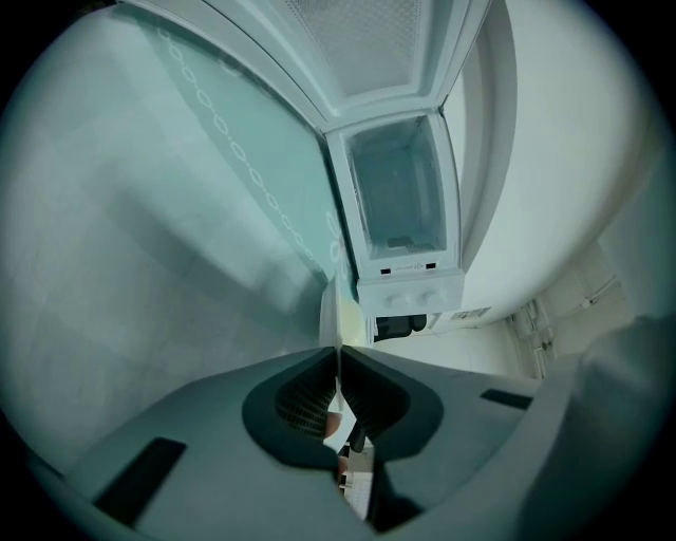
Checking the spot at pixel x=364, y=162 against the spot at pixel x=229, y=282, the farther from the camera turns out to be the spot at pixel x=364, y=162.
The direct distance between the spot at pixel x=229, y=282 and the spot at pixel x=476, y=321 works out to 3083 mm.
distance from the spot at pixel x=229, y=231 to the spot at pixel x=364, y=162 is roughly 530 mm
In camera coordinates, the spot at pixel x=271, y=258 has a depth of 137 mm.
From the camera's viewpoint, the farther of the spot at pixel x=229, y=231 and the spot at pixel x=476, y=321 is the spot at pixel x=476, y=321.
The actual distance between the spot at pixel x=322, y=187 and the spot at pixel x=400, y=263 is close to 230 mm.
The spot at pixel x=400, y=263 sits 343 mm from the camera.
The spot at pixel x=322, y=187 is at a depth of 278 mm.
